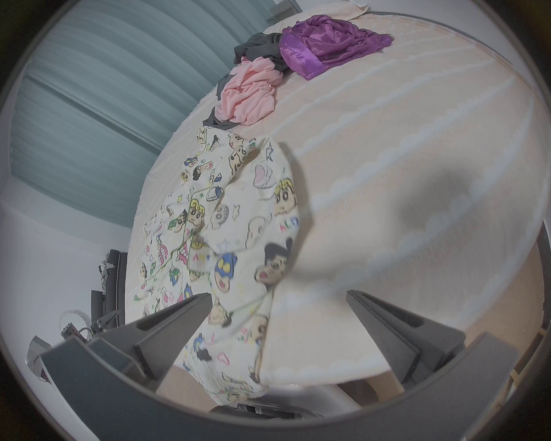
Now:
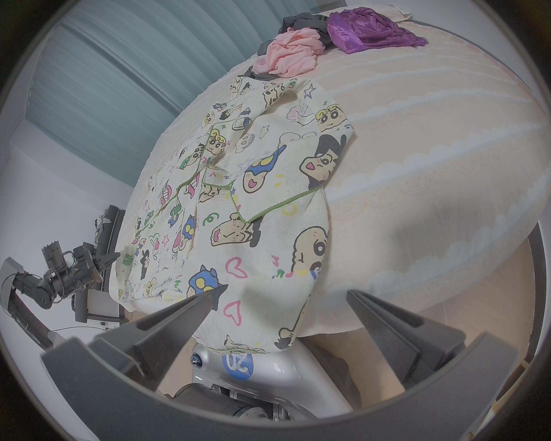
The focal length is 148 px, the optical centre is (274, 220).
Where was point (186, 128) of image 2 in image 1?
[167, 178]
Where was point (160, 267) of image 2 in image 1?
hidden
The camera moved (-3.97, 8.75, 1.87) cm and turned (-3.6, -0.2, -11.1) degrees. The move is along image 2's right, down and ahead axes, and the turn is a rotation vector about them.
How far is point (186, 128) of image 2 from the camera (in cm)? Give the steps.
Same point in image 1: (167, 178)
Lens distortion: too large to triangulate
Estimated depth ≈ 51.1 cm
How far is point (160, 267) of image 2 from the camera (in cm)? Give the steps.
Same point in image 1: hidden, so can't triangulate
Estimated depth ≈ 20.1 cm
